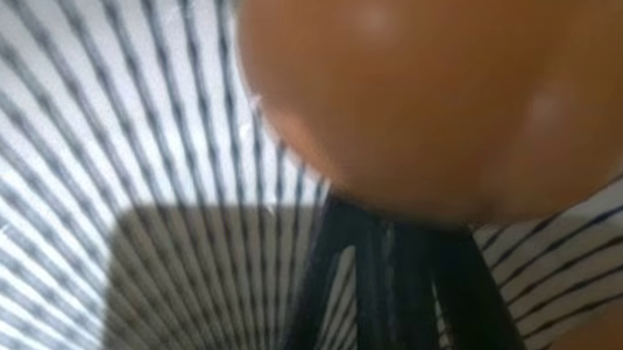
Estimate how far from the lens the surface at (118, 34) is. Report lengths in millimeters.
127 mm
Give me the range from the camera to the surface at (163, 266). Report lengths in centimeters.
13.9 cm
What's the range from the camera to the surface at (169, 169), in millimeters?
136 mm
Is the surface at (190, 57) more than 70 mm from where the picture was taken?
Yes
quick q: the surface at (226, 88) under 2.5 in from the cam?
No
